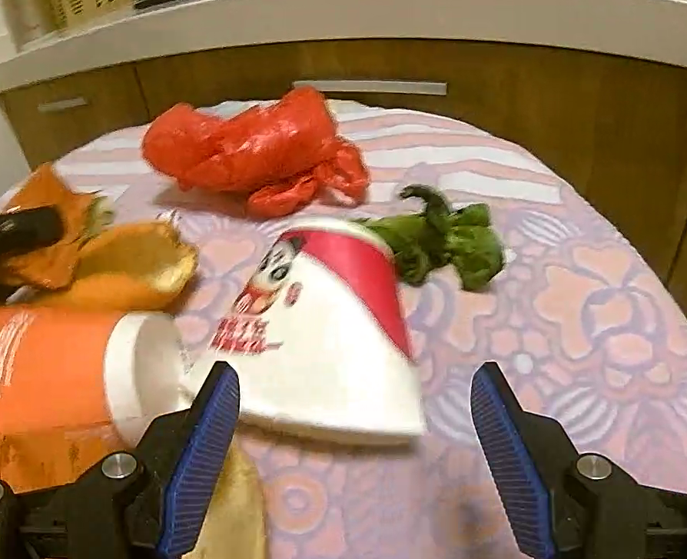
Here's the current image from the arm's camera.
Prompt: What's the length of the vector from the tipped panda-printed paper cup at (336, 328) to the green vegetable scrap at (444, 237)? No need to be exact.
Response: 0.07 m

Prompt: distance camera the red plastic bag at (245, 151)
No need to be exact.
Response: 0.24 m

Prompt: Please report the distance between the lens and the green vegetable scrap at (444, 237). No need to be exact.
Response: 0.20 m

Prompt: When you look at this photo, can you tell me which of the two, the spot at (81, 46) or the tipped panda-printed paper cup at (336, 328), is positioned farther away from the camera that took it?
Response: the spot at (81, 46)

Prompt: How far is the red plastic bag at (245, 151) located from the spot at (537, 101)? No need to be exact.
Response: 0.24 m

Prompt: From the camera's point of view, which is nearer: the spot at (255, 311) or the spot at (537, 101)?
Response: the spot at (255, 311)

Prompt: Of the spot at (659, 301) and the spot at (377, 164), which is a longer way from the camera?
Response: the spot at (377, 164)

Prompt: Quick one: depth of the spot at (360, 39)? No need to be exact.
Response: 0.36 m

